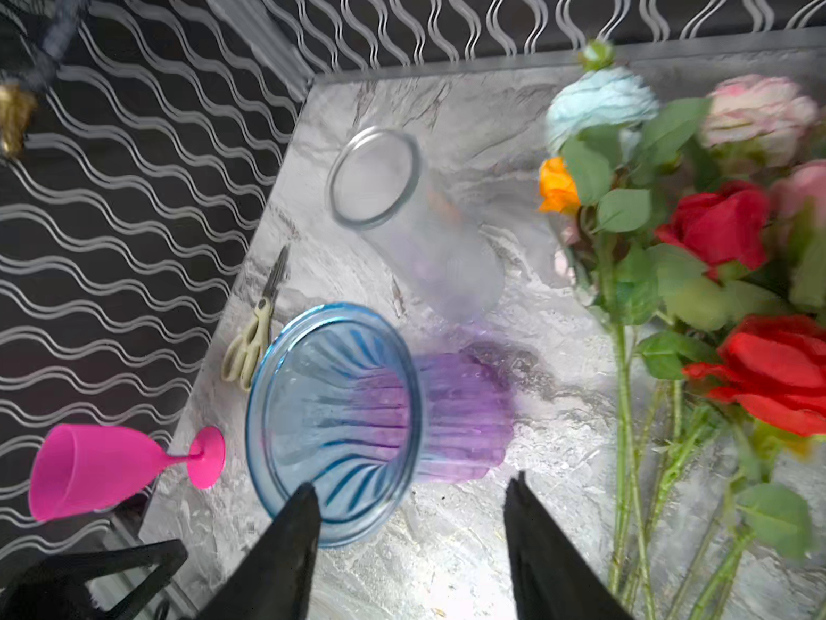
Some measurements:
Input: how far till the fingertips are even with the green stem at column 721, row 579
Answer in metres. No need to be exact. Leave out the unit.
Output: 0.07
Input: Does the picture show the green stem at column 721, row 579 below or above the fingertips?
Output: below
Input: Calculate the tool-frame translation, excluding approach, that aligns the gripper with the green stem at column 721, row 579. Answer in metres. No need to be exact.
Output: right 0.21, then down 0.18
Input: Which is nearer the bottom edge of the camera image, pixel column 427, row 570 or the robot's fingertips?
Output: pixel column 427, row 570
